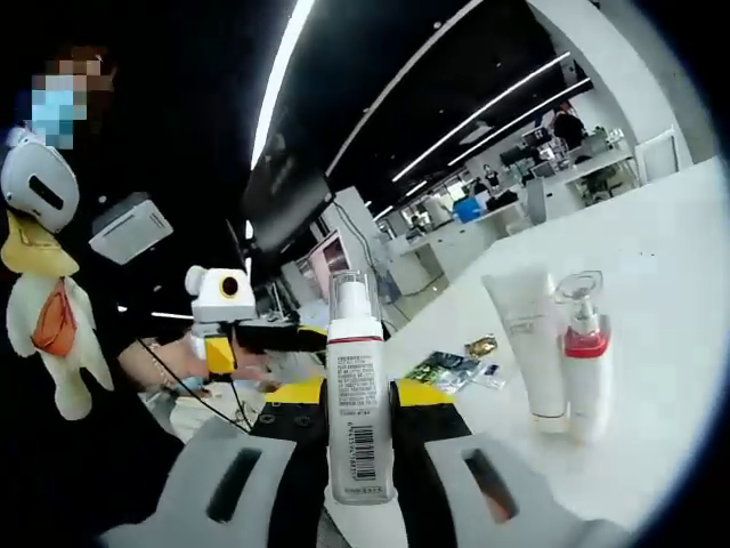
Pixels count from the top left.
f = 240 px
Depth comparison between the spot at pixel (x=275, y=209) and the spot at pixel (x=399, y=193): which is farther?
the spot at pixel (x=399, y=193)
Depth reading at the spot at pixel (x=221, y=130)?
1.82 m
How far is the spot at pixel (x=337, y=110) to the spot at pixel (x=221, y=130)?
1.45 m
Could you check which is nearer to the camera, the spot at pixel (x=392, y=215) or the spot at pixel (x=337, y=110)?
the spot at pixel (x=337, y=110)
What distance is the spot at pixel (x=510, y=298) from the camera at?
0.16 m
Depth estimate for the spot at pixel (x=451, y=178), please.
5.20 m
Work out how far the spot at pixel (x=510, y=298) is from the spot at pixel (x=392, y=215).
5.58 m
